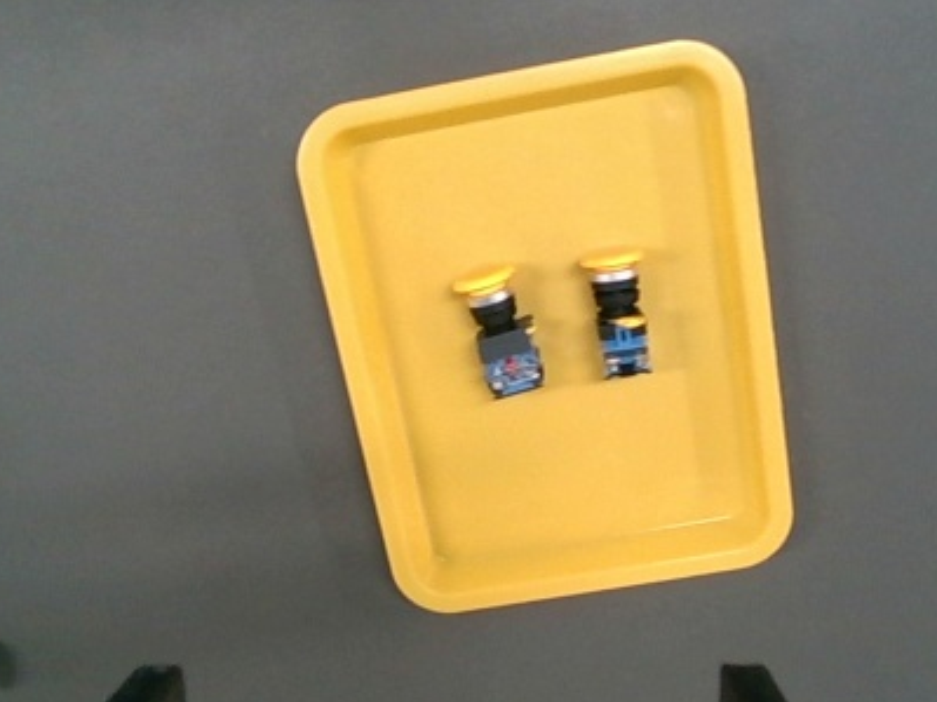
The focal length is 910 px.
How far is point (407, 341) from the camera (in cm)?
59.3
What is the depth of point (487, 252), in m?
0.576
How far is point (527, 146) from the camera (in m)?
0.558
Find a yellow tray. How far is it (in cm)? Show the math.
Position in the image: (585, 484)
Edges: (510, 73), (604, 589)
Size in pixels = √((604 - 510)² + (589 - 73)²) = 524 px
Actual size ≈ 33.3 cm
Depth = focal length × actual size / size in pixels = 910 × 33.3 / 524 = 57.8 cm
